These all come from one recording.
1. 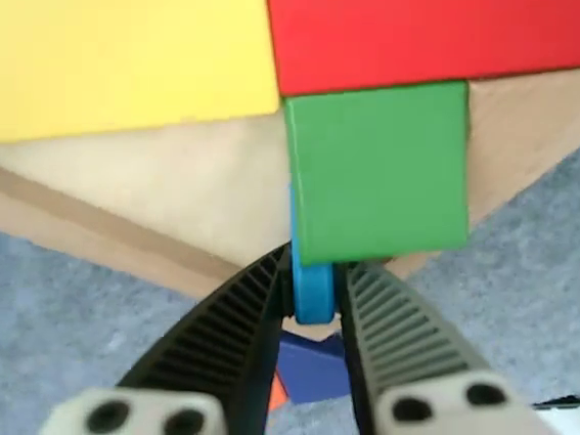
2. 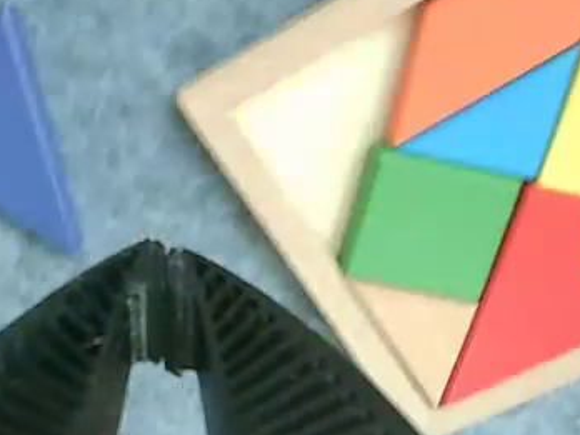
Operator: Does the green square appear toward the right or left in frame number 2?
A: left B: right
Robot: B
